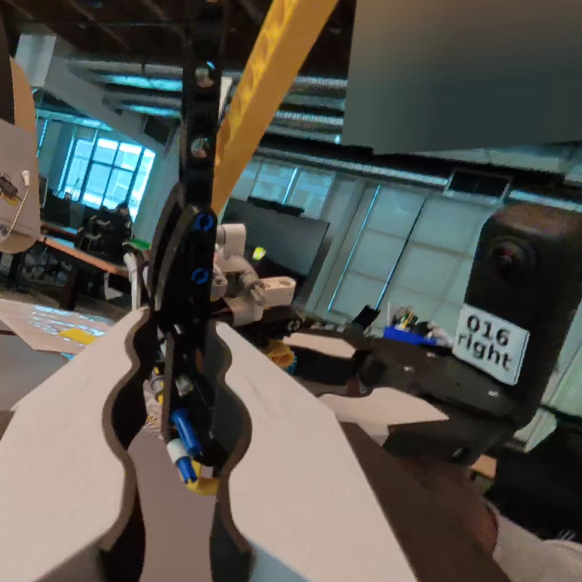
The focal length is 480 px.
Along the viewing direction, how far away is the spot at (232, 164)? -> Roughly 133 mm.
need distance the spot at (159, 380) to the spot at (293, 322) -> Roughly 54 mm.
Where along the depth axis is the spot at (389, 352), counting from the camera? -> Roughly 267 mm.
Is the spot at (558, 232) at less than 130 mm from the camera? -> Nope.
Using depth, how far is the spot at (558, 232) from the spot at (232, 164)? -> Roughly 159 mm.
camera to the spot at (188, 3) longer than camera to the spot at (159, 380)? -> Nope.
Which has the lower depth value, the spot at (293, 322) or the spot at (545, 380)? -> The spot at (293, 322).
